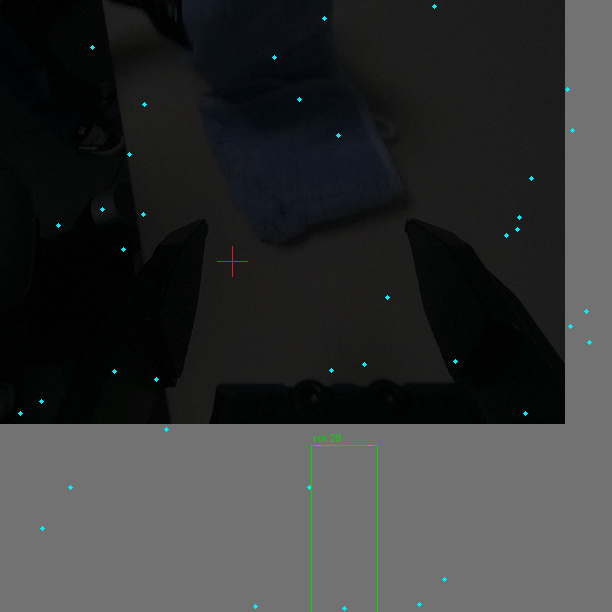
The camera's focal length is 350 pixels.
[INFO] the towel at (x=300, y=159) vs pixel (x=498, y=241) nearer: pixel (x=498, y=241)
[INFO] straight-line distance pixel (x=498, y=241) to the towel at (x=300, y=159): 0.144 m
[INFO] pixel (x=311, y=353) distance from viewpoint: 0.229 m
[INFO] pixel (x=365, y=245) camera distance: 0.256 m
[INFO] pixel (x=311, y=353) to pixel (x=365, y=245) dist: 0.085 m
